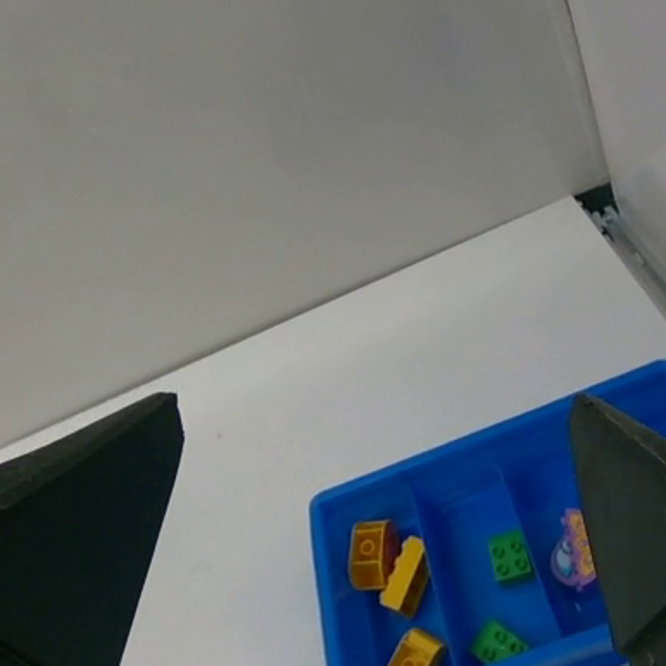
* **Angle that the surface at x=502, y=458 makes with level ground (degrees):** 90
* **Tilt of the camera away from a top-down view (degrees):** 48
